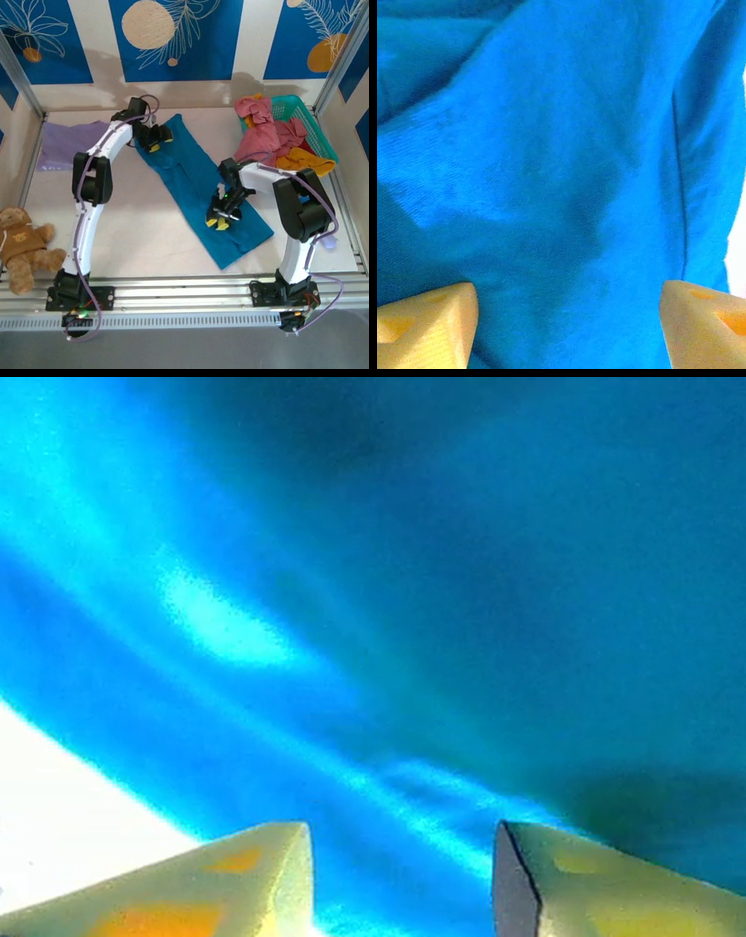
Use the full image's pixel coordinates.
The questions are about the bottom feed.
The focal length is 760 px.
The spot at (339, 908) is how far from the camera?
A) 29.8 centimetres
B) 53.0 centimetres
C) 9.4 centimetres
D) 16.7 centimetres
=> D) 16.7 centimetres
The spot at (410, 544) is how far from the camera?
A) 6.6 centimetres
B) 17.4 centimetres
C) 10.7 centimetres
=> C) 10.7 centimetres
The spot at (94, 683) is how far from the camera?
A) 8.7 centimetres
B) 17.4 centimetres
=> B) 17.4 centimetres
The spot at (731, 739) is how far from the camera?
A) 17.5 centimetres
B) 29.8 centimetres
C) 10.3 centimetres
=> C) 10.3 centimetres
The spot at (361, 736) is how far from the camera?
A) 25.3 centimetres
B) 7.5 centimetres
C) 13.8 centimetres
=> C) 13.8 centimetres
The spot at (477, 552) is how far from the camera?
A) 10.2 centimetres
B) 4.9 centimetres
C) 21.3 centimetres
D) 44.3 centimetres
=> A) 10.2 centimetres
